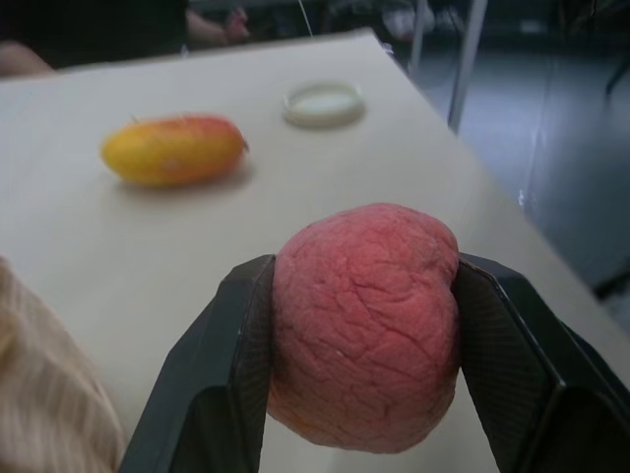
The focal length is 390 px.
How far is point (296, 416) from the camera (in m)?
0.084
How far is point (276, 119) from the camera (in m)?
0.396
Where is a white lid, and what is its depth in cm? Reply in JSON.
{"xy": [322, 103], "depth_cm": 41.2}
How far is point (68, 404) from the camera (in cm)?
14.2
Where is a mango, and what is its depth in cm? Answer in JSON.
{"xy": [189, 148], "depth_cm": 29.6}
